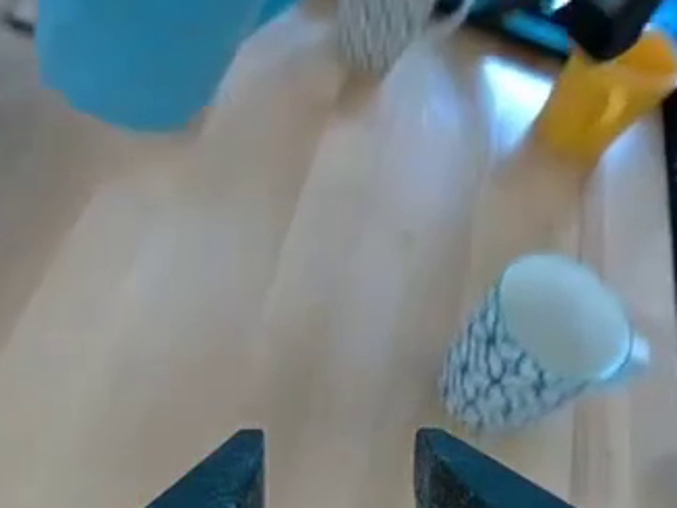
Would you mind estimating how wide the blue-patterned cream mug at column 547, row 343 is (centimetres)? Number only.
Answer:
8.1
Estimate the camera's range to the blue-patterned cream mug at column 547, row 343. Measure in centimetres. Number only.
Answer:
39.5
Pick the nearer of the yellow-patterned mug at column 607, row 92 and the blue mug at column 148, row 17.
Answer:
blue mug
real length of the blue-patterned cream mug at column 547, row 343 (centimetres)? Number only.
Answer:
11.7
